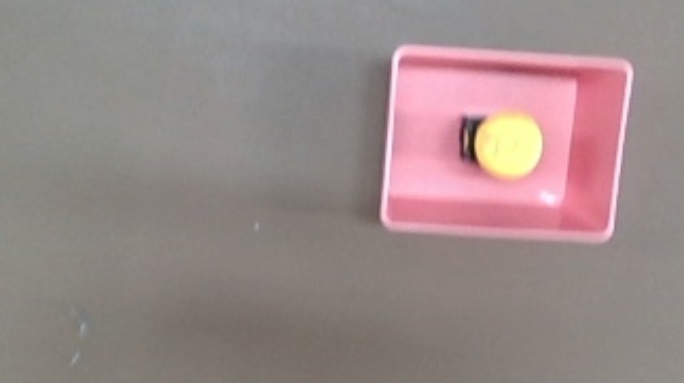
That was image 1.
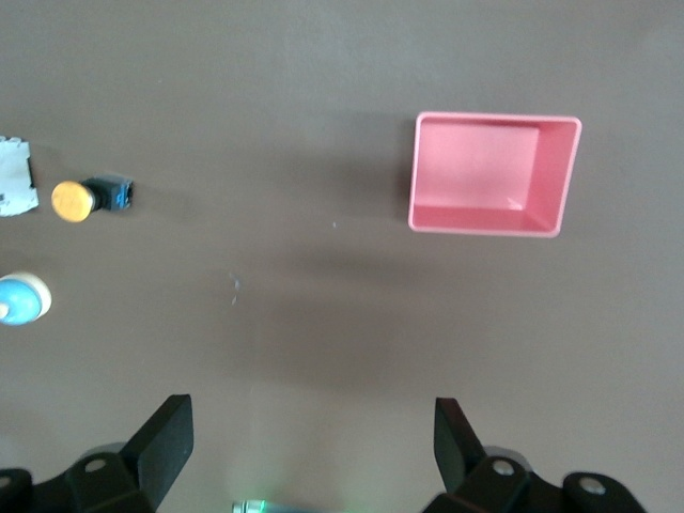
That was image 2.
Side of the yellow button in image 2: left.
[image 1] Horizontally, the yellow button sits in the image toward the right.
